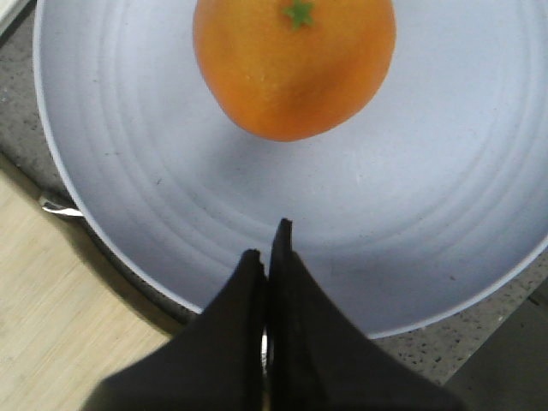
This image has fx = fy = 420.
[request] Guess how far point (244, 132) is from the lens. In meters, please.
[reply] Point (244, 132) sits about 0.194 m away.
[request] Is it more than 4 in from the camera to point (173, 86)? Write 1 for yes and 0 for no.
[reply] 1
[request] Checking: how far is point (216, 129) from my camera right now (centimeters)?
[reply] It's roughly 19.4 cm from the lens.
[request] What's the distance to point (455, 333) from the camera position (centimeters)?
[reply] Looks like 18.8 cm.
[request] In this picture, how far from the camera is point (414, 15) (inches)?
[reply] That's 7.4 in.
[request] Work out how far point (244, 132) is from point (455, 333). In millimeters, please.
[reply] That's roughly 131 mm.
